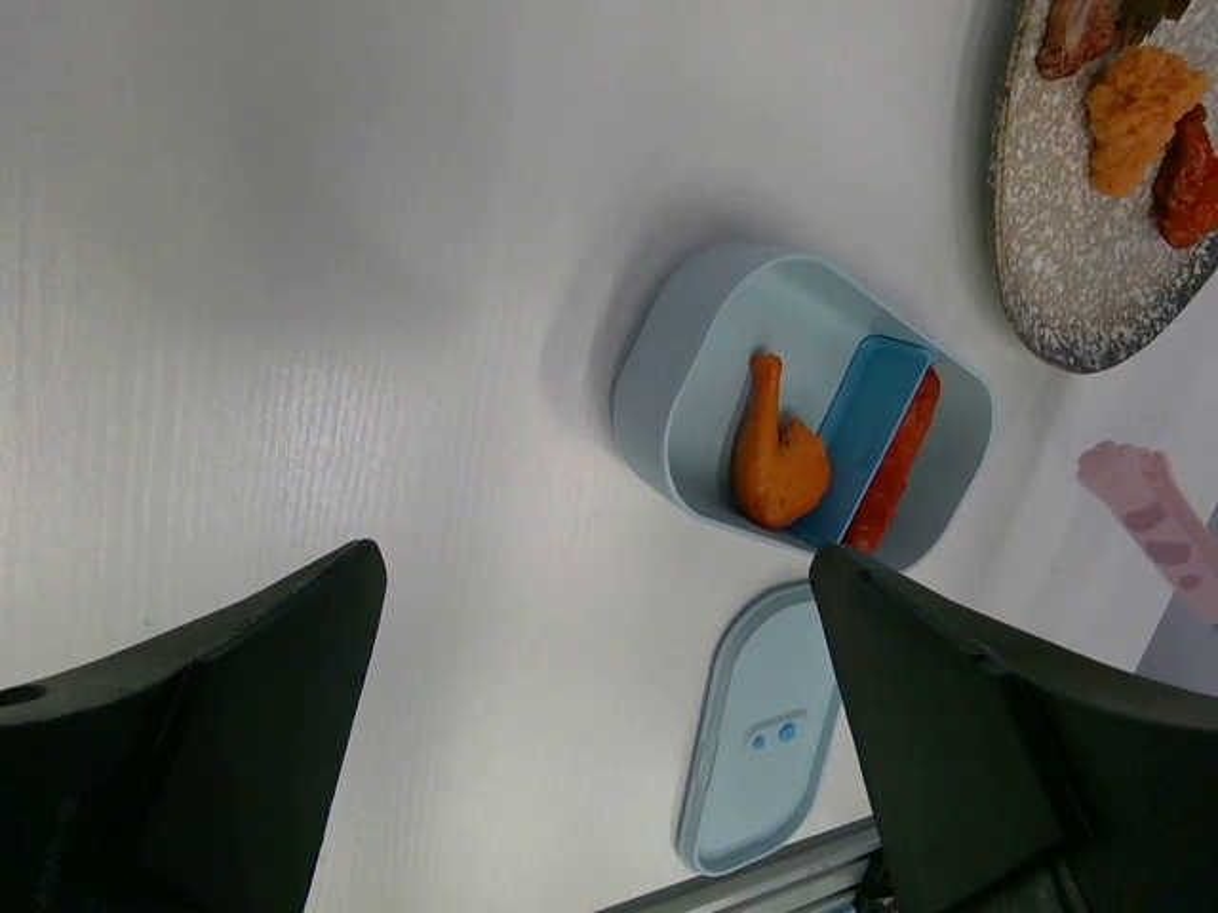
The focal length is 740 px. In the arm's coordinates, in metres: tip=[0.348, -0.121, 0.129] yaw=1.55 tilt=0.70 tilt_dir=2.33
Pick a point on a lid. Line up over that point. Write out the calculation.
Lid: pixel (771, 704)
Spot straight below the gripper: (421, 402)
Offset right in the image ≈ 0.173 m
Offset up in the image ≈ -0.196 m
Image right, in the arm's axes = (cos(yaw), sin(yaw)) = (cos(1.55), sin(1.55)) = (0.021, 1.000)
Image up, in the arm's axes = (-sin(yaw), cos(yaw)) = (-1.000, 0.021)
Move = offset right × image right + offset up × image up = 0.173 × (0.021, 1.000) + (-0.196) × (-1.000, 0.021) = (0.200, 0.169) m
New position = tip + move = (0.348, -0.121) + (0.200, 0.169) = (0.548, 0.048) m
Distance to move = √(0.200² + 0.169²) = 0.262 m
Already lined up (within 0.02 m)? 0.262 ≥ 0.02, so no
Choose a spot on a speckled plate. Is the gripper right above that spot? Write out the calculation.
Speckled plate: pixel (1093, 284)
Spot straight below the gripper: (421, 402)
Offset right in the image ≈ 0.373 m
Offset up in the image ≈ 0.014 m
Image right, in the arm's axes = (cos(yaw), sin(yaw)) = (cos(1.55), sin(1.55)) = (0.021, 1.000)
Image up, in the arm's axes = (-sin(yaw), cos(yaw)) = (-1.000, 0.021)
Move = offset right × image right + offset up × image up = 0.373 × (0.021, 1.000) + 0.014 × (-1.000, 0.021) = (-0.006, 0.373) m
New position = tip + move = (0.348, -0.121) + (-0.006, 0.373) = (0.342, 0.252) m
Distance to move = √((-0.006)² + 0.373²) = 0.373 m
Lined up (within 0.02 m)? 0.373 ≥ 0.02, so no
